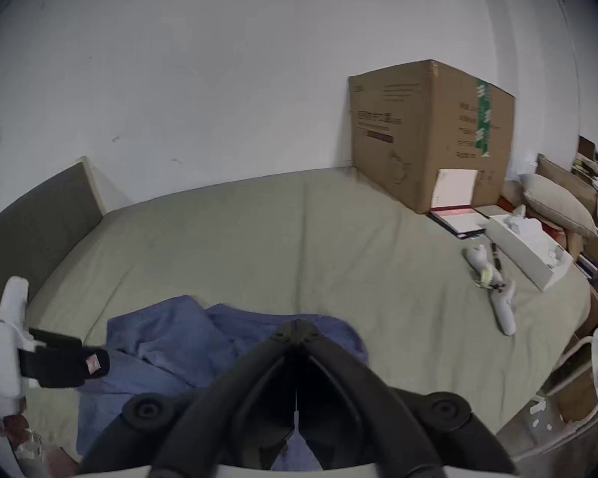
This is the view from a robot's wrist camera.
Measured from the camera, the big cardboard box seen at (430, 129) is 499 mm away.
The direct distance between the big cardboard box seen at (430, 129) and the point at (443, 334) works out to 545 mm.
Along the camera's viewing axis, the point at (443, 334) is 293 mm out.
For the point at (460, 172) versus the point at (126, 109), the deeper object is the point at (126, 109).
Measured in 3D, the distance from the point at (131, 297) to the point at (197, 57) is 1032 mm.
Along the camera's viewing axis, the point at (197, 57) is 681 mm out.
